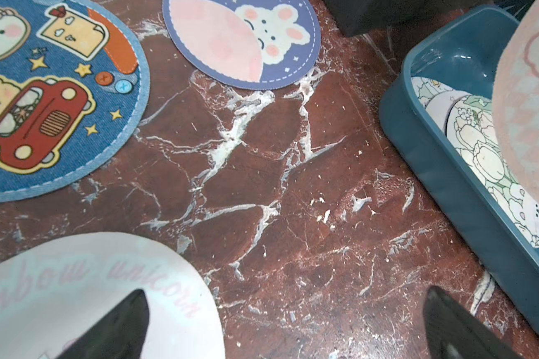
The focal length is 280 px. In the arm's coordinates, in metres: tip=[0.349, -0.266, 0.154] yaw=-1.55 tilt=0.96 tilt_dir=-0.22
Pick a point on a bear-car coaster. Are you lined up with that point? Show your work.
Bear-car coaster: pixel (20, 69)
Going straight down, the gripper lands at: (227, 290)
Error right in the picture ~ -0.179 m
Error up in the picture ~ 0.150 m
Picture right, in the arm's axes = (cos(yaw), sin(yaw)) = (cos(-1.55), sin(-1.55)) = (0.021, -1.000)
Picture up, in the arm's axes = (-sin(yaw), cos(yaw)) = (1.000, 0.021)
Move = error right * picture right + error up * picture up = -0.179 * (0.021, -1.000) + 0.150 * (1.000, 0.021) = (0.146, 0.182) m
New position = tip + move = (0.349, -0.266) + (0.146, 0.182) = (0.495, -0.084) m
Length of the move = sqrt(0.146**2 + 0.182**2) = 0.233 m
Lined up (within 0.02 m)? 0.233 >= 0.02, so no
